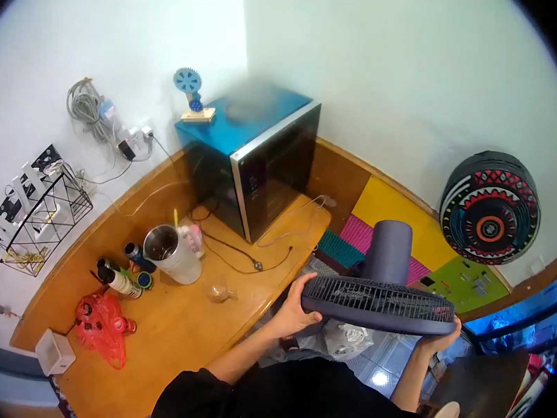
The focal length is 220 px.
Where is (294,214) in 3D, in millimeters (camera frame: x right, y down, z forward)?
(71, 24, 971)

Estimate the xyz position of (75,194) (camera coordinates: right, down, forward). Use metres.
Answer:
(-0.639, -0.052, 0.448)

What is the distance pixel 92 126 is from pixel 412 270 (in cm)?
135.4

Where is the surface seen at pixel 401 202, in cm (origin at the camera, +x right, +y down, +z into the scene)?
(51.4, -3.0, 78.8)

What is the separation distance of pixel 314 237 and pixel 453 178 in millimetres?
619

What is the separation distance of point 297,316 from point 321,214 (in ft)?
2.20

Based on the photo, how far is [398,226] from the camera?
1.517ft

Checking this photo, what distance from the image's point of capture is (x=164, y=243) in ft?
2.21

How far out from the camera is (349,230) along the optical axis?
105.7cm

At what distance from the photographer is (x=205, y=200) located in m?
0.98

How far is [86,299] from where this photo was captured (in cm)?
60.1

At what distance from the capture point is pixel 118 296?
2.232 ft

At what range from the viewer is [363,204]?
2.882 feet

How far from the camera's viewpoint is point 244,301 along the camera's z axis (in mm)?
769

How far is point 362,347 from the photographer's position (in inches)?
38.64
